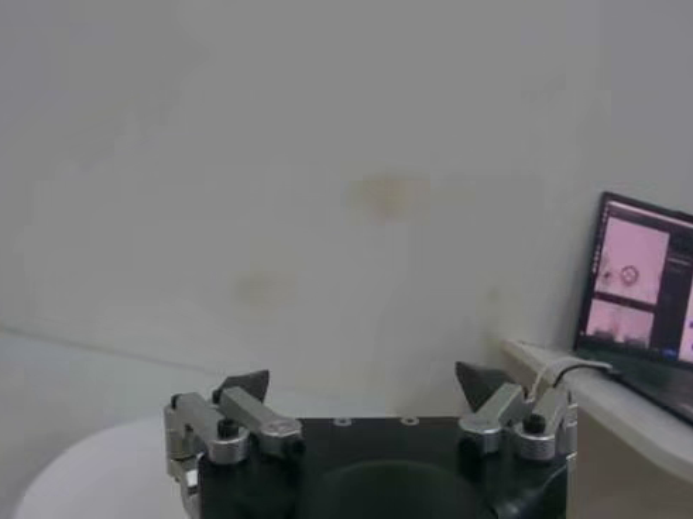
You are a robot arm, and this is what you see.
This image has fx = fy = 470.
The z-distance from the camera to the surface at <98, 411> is 50 cm.
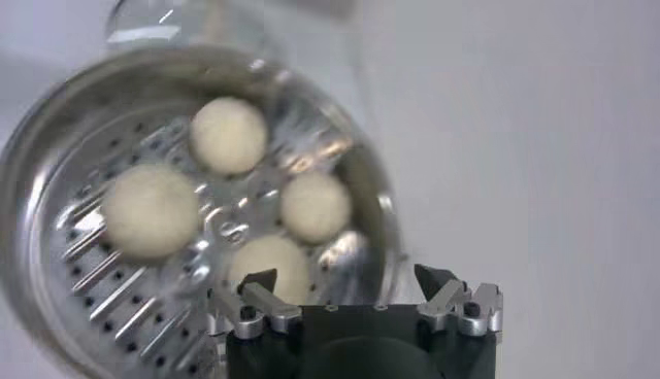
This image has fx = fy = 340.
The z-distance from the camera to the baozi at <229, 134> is 32 cm.
